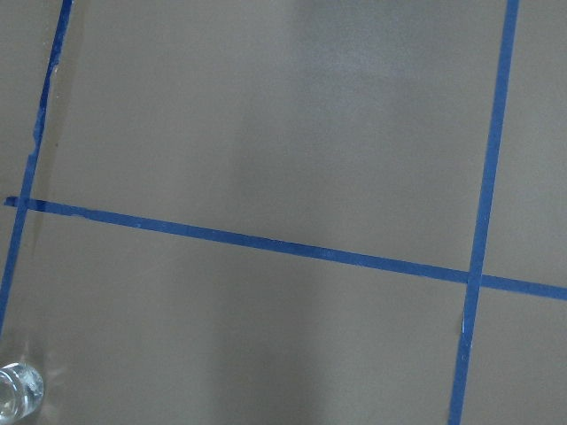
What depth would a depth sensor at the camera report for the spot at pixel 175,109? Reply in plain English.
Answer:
In this image, the depth of the spot at pixel 175,109 is roughly 36.9 cm.
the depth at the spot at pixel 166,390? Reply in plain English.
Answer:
From the lens, the spot at pixel 166,390 is about 35.2 cm away.
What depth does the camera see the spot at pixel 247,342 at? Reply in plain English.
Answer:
From the viewpoint of this photo, the spot at pixel 247,342 is 34.9 cm away.
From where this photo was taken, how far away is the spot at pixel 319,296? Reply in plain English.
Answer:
Along the camera's viewing axis, the spot at pixel 319,296 is 34.7 cm out.
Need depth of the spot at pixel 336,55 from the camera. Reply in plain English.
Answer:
Along the camera's viewing axis, the spot at pixel 336,55 is 36.1 cm out.
